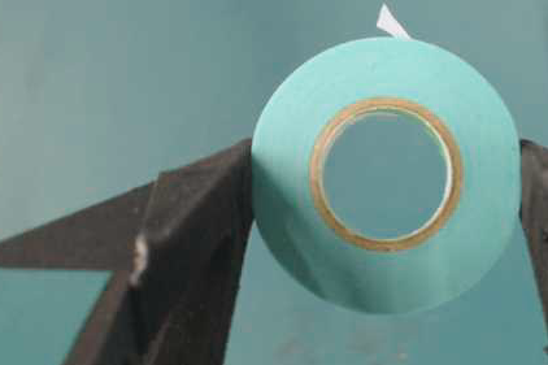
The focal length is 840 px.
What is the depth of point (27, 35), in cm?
38.5
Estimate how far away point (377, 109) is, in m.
0.163
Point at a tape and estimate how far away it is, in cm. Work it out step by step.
Location: (416, 270)
Endpoints: (382, 38), (390, 312)
Size in the image = √((390 - 382)² + (312 - 38)²) = 274 px
Actual size ≈ 5.2 cm
Distance from the camera = focal length · actual size / size in the image = 840 · 5.2 / 274 = 15.9 cm
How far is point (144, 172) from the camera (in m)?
0.360
